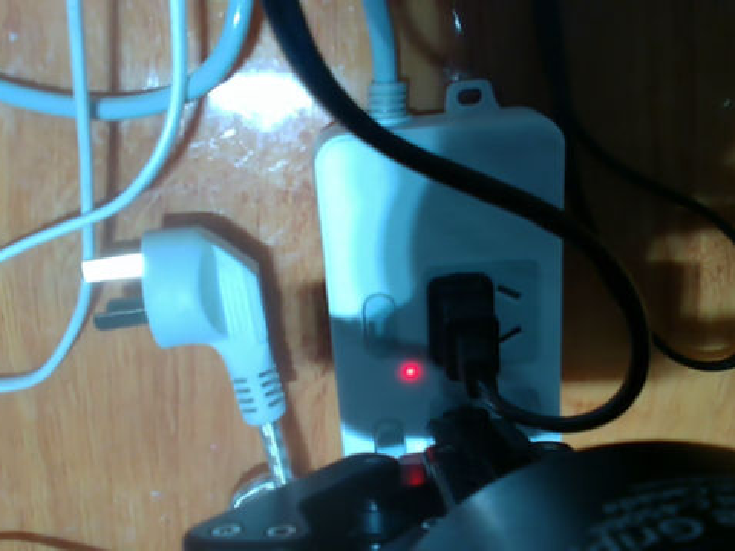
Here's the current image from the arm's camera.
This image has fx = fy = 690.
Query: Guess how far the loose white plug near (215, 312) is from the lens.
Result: ~8 in
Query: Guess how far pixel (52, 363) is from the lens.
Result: ~9 in
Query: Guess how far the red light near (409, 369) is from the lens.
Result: ~8 in
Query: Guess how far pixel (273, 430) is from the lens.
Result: ~9 in
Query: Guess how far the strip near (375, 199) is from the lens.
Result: ~8 in
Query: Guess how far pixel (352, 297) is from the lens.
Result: ~8 in
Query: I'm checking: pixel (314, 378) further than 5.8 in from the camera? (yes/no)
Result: Yes
